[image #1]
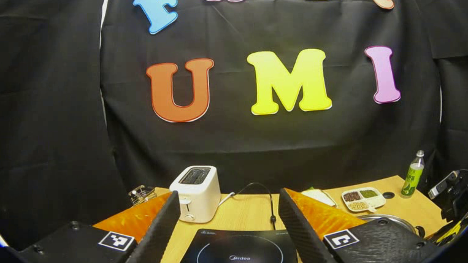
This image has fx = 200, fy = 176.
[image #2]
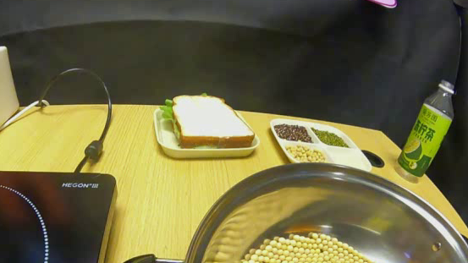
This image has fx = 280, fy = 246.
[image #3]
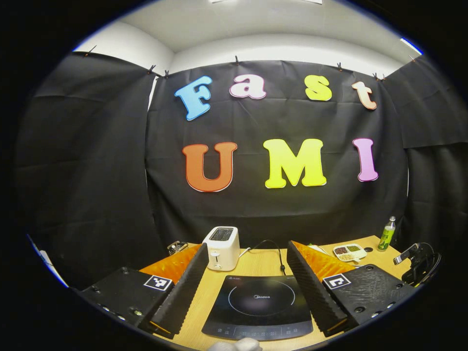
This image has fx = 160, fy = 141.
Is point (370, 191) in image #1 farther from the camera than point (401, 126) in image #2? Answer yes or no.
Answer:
no
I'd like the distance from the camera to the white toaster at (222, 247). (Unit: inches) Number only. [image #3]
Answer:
19.6
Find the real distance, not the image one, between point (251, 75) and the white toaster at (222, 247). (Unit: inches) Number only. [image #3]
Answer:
42.2
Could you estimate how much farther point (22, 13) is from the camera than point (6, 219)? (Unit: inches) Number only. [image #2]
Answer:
10.1
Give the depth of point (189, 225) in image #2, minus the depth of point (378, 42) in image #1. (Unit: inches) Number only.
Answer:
-15.4
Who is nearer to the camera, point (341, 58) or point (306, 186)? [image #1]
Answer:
point (341, 58)
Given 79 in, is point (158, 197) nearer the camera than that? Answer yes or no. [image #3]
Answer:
yes
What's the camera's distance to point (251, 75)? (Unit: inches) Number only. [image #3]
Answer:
31.7
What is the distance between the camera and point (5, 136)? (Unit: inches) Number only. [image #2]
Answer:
12.7
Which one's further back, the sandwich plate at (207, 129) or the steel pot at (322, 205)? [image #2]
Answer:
sandwich plate
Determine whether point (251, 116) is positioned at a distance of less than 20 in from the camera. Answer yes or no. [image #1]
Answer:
no
